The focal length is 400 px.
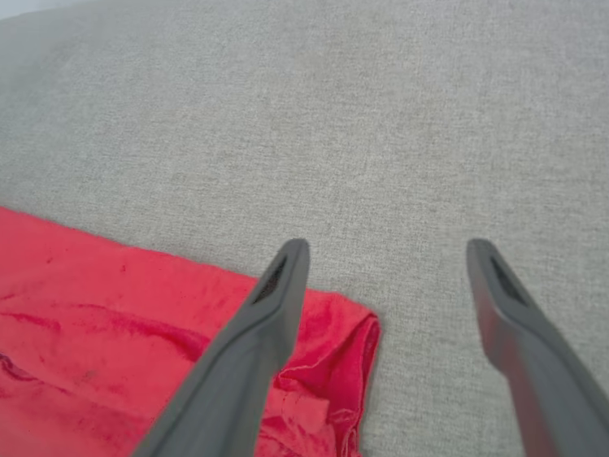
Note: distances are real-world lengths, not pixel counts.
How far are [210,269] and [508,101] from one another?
0.21 m

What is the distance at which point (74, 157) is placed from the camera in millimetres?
361

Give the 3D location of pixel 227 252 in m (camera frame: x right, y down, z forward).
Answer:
(-0.047, 0.015, 0.259)

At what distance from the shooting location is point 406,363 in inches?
7.71

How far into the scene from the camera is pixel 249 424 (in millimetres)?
72

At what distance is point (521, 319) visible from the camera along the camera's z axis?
74 millimetres

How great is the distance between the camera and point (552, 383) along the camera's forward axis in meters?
0.06

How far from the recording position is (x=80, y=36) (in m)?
0.47

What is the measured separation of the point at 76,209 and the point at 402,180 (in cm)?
24.6

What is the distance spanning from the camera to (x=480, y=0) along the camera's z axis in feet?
0.92

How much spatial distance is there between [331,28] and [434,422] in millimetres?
290

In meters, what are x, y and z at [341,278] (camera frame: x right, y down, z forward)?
(0.020, 0.028, 0.224)

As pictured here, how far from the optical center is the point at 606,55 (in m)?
0.22

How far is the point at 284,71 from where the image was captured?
0.31 metres

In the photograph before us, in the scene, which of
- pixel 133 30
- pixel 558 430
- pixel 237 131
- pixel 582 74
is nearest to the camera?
pixel 558 430

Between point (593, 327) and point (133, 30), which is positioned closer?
point (593, 327)

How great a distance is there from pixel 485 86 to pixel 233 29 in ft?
0.77

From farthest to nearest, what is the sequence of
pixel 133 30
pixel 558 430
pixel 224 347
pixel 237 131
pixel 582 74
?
1. pixel 133 30
2. pixel 237 131
3. pixel 582 74
4. pixel 224 347
5. pixel 558 430

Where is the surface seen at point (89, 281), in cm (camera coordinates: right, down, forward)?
(-13.3, 3.3, 27.8)

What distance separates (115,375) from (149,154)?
161 millimetres

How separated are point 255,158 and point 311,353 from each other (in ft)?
0.46

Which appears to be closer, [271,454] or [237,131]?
[271,454]

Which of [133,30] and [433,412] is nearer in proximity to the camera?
[433,412]
